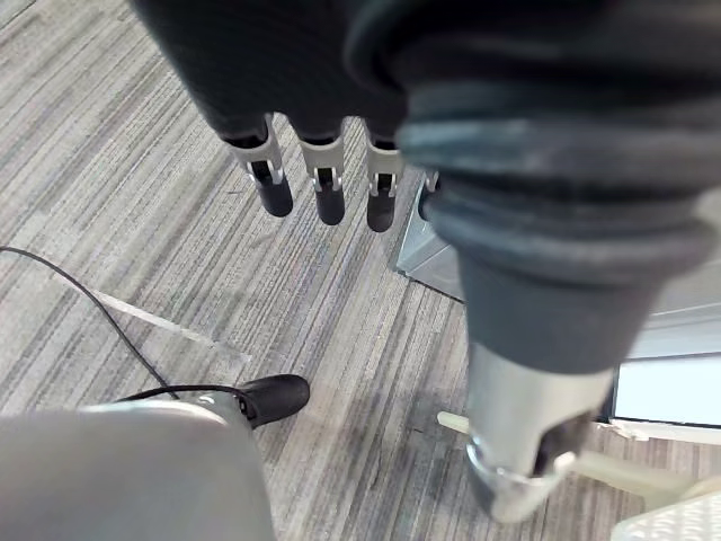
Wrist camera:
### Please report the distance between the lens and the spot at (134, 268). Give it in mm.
547 mm

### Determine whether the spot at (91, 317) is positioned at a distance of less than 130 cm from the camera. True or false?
true

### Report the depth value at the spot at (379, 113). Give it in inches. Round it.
3 in

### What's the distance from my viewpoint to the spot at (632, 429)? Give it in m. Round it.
0.68 m

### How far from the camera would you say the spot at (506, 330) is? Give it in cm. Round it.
7 cm

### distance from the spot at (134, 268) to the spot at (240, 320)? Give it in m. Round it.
0.18 m

